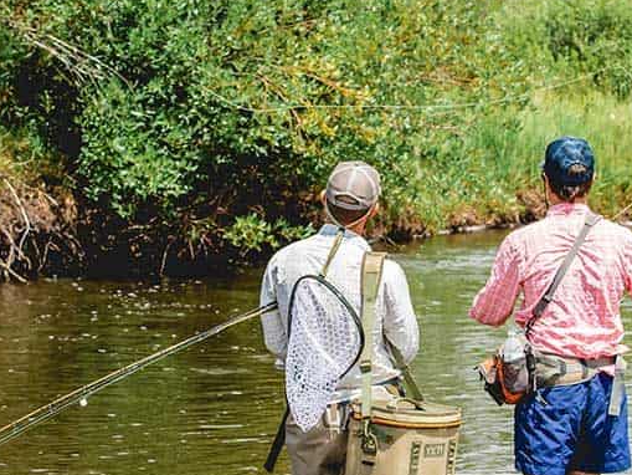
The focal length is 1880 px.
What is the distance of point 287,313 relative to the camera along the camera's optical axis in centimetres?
697

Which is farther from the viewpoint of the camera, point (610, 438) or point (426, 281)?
point (426, 281)

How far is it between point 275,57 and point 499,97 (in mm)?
3882

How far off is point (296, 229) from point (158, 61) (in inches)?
91.0

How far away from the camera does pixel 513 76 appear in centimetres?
2097

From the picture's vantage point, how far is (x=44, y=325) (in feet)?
49.0

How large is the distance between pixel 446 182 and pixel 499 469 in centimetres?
1126

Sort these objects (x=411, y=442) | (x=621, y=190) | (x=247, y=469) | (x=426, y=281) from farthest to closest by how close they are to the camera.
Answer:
(x=621, y=190) > (x=426, y=281) > (x=247, y=469) > (x=411, y=442)

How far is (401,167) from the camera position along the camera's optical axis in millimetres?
19824

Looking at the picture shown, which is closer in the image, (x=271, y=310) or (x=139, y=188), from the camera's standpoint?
(x=271, y=310)

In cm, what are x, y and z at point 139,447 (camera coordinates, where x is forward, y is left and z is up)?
(988, 93, -110)

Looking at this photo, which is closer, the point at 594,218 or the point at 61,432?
the point at 594,218

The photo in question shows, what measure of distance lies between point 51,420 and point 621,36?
77.3 ft

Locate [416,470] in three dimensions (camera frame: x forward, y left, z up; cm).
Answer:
(661, -35, -82)

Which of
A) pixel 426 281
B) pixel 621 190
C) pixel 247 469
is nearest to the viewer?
pixel 247 469

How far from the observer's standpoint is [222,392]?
465 inches

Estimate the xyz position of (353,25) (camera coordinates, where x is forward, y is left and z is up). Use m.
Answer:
(19.21, -0.38, 2.17)

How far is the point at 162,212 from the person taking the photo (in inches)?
743

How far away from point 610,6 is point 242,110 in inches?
652

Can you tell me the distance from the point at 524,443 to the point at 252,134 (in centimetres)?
1145

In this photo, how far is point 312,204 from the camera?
19.7 m

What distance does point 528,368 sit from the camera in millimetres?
6709

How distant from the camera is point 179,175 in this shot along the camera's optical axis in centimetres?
1805
